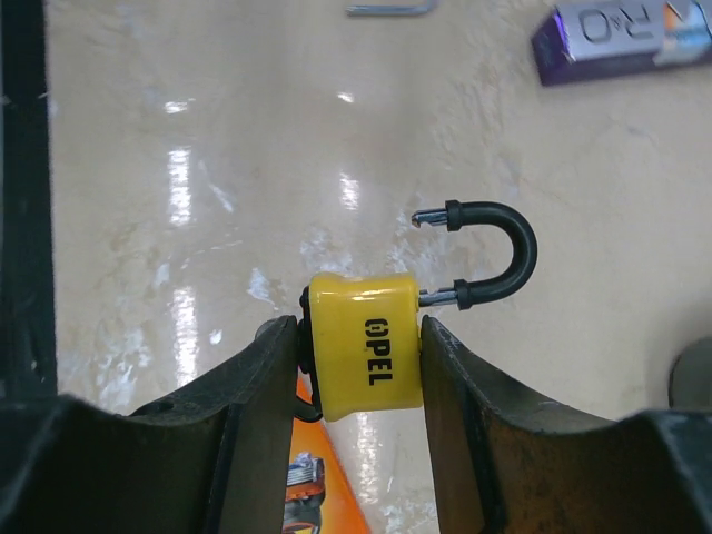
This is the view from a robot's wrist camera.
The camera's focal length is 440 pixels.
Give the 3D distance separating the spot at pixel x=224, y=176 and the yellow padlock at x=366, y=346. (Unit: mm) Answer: Roughly 233 mm.
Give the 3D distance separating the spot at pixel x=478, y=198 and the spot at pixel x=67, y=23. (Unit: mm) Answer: Roughly 334 mm.
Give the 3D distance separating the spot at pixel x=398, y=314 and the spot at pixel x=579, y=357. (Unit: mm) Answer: Roughly 275 mm.
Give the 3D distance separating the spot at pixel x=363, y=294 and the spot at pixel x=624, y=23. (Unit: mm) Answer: Roughly 346 mm.
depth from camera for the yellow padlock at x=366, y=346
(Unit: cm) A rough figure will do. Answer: It's roughly 14 cm from the lens.
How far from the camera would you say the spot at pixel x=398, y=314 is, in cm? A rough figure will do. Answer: Maybe 14 cm.
